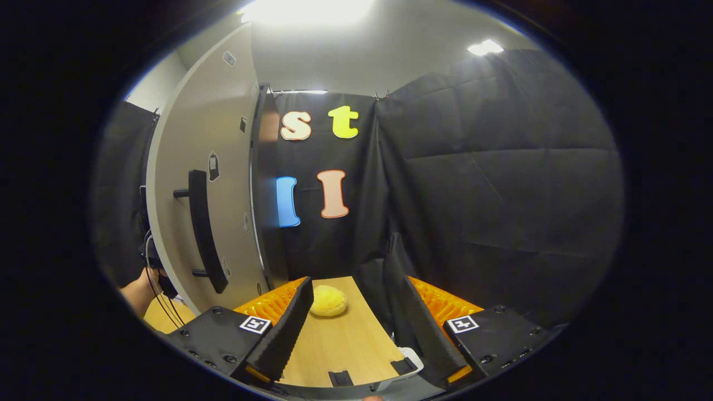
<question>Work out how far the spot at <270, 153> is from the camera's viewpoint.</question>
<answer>22 inches</answer>
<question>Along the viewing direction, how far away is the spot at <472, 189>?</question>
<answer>21 inches</answer>
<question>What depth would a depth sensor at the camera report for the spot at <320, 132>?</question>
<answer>38 inches</answer>
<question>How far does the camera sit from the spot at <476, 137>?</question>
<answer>20 inches</answer>
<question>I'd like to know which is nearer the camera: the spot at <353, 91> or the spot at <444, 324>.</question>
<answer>the spot at <444, 324></answer>
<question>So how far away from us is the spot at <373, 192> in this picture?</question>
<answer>40 inches</answer>
